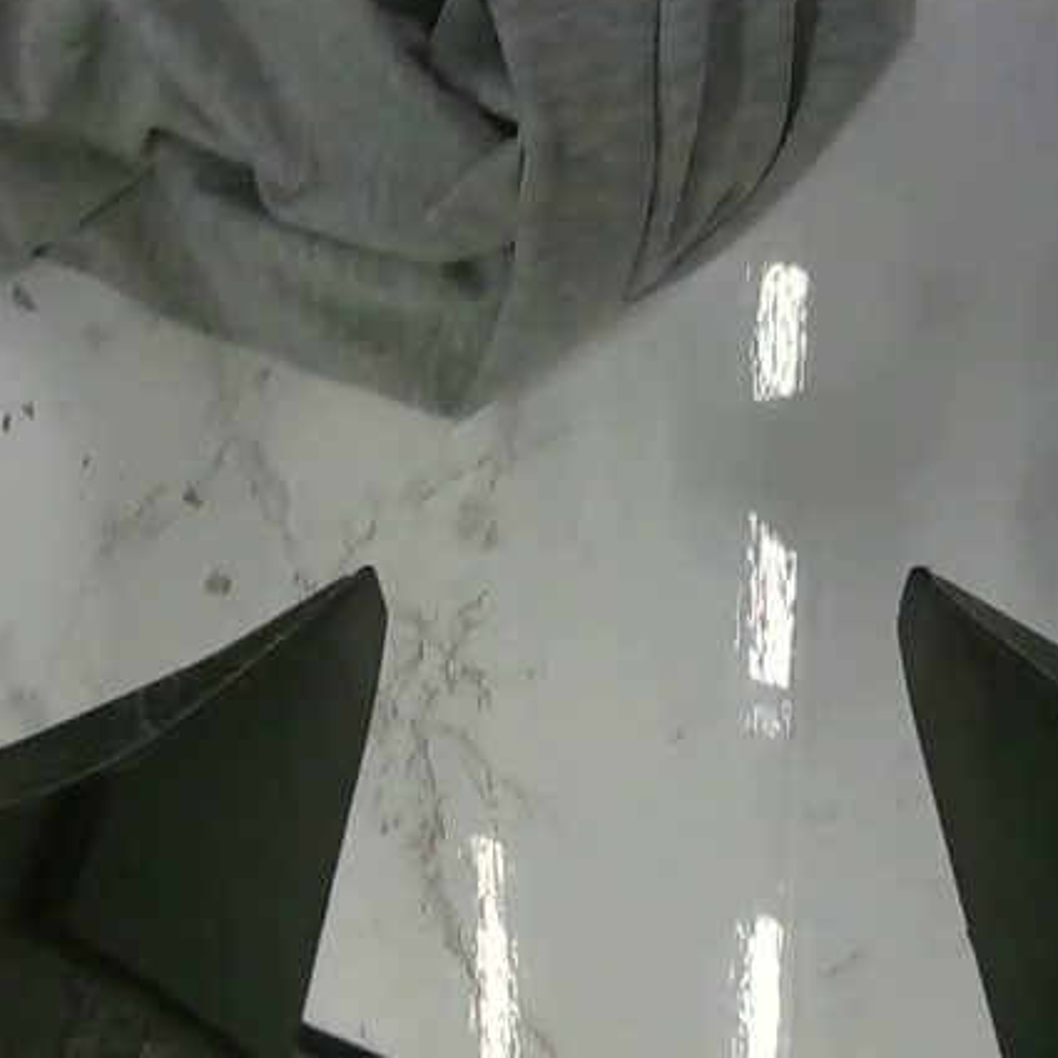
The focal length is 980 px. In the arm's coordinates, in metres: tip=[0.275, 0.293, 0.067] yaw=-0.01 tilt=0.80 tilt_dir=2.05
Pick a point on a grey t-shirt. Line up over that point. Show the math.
Grey t-shirt: at (411, 113)
Where the gripper would land: (764, 519)
Error right in the image ≈ -0.050 m
Error up in the image ≈ 0.078 m
Image right, in the arm's axes = (cos(yaw), sin(yaw)) = (cos(-0.01), sin(-0.01)) = (1.000, -0.010)
Image up, in the arm's axes = (-sin(yaw), cos(yaw)) = (0.010, 1.000)
Move = error right * image right + error up * image up = -0.050 * (1.000, -0.010) + 0.078 * (0.010, 1.000) = (-0.049, 0.079) m
New position = tip + move = (0.275, 0.293) + (-0.049, 0.079) = (0.226, 0.372) m
Length of the move = sqrt((-0.049)^2 + 0.079^2) = 0.093 m
Lined up before the move (within 0.02 m)? 0.093 >= 0.02, so no
